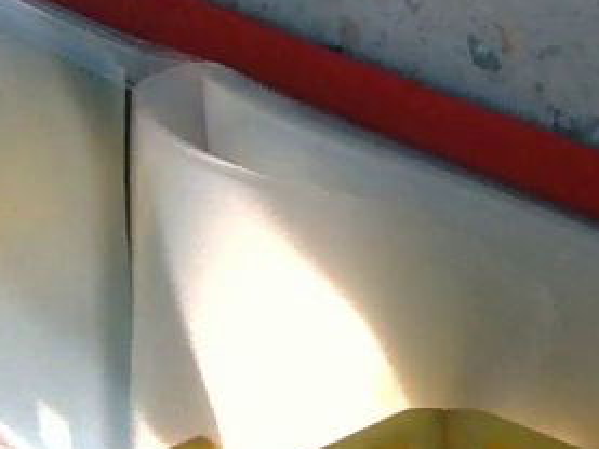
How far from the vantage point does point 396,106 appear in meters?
0.09

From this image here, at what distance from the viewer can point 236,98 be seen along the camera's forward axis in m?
0.10

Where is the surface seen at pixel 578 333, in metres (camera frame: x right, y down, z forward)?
(0.028, 0.011, 0.083)

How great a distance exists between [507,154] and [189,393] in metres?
0.06

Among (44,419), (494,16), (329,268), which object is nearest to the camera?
(494,16)

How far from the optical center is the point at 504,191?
0.08 metres

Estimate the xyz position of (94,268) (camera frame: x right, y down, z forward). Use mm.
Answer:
(-30, 6, 133)

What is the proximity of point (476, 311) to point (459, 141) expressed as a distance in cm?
1.8

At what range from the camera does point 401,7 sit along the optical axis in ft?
0.29

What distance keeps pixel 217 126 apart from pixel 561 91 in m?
0.04

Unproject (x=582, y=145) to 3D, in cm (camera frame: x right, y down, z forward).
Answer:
(2.7, -0.7, 7.8)

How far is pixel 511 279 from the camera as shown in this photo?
8.5cm

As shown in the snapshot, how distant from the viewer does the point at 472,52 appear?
8.4cm

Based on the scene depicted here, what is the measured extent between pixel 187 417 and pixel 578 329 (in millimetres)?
66

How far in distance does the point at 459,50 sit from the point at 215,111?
0.03 meters

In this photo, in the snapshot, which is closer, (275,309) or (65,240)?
(275,309)

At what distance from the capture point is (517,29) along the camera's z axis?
7.9 cm

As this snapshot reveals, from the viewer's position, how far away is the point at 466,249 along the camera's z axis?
0.286 ft

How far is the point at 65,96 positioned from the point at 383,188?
2.04 inches

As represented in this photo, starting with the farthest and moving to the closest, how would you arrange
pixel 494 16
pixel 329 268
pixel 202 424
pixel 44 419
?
pixel 44 419
pixel 202 424
pixel 329 268
pixel 494 16

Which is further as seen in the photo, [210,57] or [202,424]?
[202,424]

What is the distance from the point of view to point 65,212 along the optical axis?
0.13m

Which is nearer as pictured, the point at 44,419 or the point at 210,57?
the point at 210,57
